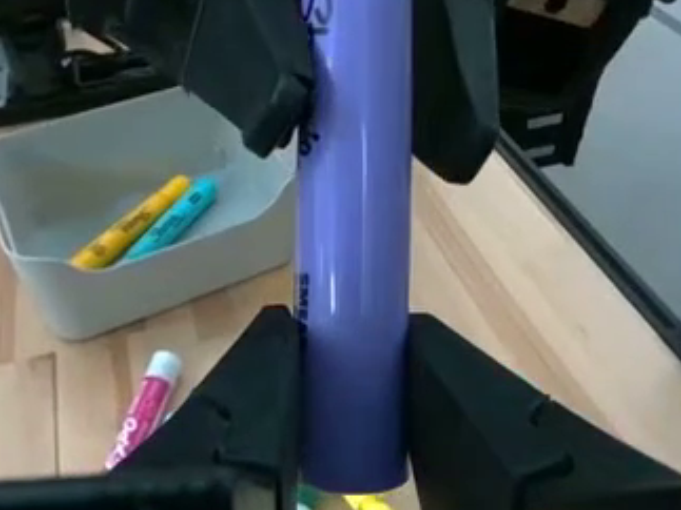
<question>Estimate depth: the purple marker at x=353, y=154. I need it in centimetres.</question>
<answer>about 9.7 cm</answer>
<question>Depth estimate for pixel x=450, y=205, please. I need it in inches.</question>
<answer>about 20.7 in</answer>
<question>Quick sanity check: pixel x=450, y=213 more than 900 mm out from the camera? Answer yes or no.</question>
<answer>no</answer>
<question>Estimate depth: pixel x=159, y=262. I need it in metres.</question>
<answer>about 0.406 m</answer>
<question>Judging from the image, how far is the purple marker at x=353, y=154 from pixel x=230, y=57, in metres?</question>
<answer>about 0.027 m</answer>
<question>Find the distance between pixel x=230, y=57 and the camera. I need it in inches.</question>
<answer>about 4.2 in</answer>
